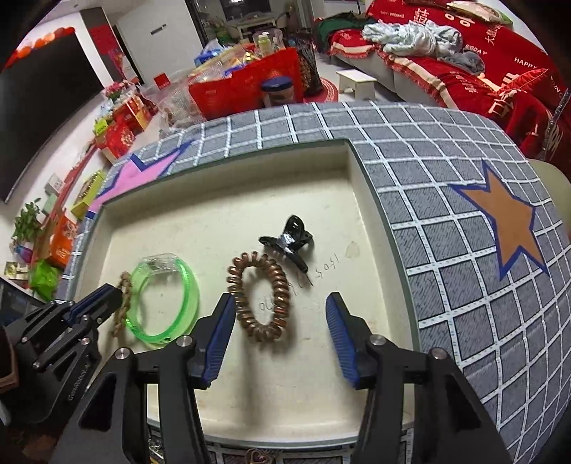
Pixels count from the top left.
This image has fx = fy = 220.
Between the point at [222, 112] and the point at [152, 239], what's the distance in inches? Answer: 20.2
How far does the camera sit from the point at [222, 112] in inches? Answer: 21.4
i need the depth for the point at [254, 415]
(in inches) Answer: 4.3
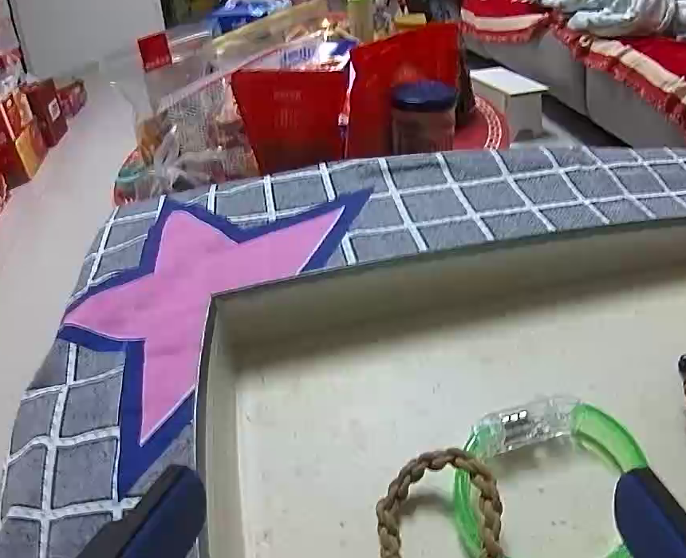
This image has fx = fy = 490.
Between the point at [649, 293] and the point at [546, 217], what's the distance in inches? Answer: 3.7
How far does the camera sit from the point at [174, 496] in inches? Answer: 3.7
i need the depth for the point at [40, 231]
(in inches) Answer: 63.0
